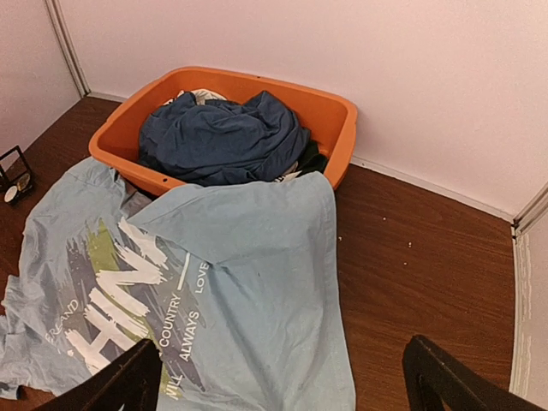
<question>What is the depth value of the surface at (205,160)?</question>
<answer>43.6 cm</answer>
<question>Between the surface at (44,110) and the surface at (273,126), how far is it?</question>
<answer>68.3 cm</answer>
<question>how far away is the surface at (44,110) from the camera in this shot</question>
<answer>60.9 cm</answer>
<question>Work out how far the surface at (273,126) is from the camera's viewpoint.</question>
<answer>46.4 cm</answer>
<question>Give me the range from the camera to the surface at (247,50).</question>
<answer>46.4 cm</answer>
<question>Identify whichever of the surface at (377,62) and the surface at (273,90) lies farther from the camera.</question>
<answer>the surface at (273,90)</answer>
